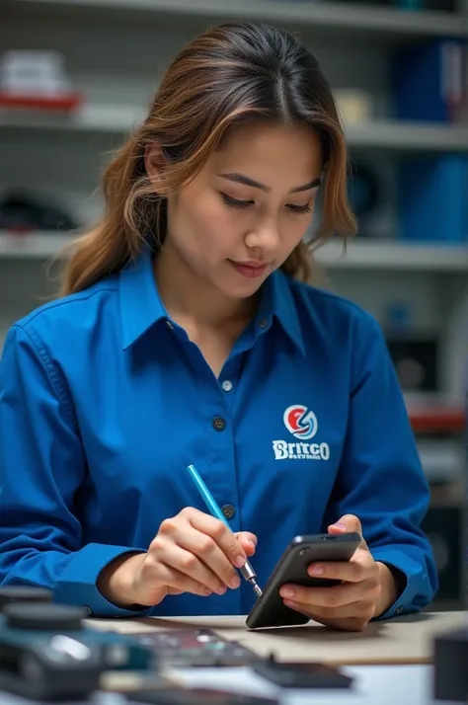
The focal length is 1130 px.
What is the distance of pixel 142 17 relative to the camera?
3.50 m

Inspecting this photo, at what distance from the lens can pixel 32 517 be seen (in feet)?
4.66

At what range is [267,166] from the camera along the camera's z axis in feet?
4.65

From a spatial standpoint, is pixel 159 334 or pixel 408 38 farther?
pixel 408 38

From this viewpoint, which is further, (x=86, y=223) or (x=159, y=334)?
(x=86, y=223)

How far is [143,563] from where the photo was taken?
1.25 meters

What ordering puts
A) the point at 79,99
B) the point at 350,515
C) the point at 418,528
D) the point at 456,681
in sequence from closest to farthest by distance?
the point at 456,681 < the point at 350,515 < the point at 418,528 < the point at 79,99

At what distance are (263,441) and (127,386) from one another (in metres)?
0.20

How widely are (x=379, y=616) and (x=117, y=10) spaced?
248 centimetres

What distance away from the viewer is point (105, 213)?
5.56ft

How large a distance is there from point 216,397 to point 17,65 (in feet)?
6.34

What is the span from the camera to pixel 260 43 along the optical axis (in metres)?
1.53

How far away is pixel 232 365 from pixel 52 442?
0.91 ft

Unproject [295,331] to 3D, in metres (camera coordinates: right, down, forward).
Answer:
(0.09, -0.03, 1.64)

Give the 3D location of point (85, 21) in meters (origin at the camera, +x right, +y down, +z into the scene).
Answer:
(-0.46, -1.03, 3.54)

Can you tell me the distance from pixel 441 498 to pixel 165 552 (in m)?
2.31

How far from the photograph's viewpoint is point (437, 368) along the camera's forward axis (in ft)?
12.7

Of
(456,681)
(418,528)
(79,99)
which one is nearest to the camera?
(456,681)

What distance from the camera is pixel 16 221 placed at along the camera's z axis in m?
3.28

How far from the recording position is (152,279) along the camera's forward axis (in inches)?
62.6

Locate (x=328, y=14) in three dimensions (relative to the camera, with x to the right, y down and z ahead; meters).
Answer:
(0.29, -1.04, 3.50)

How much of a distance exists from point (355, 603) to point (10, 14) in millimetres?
2661

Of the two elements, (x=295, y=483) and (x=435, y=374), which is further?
(x=435, y=374)
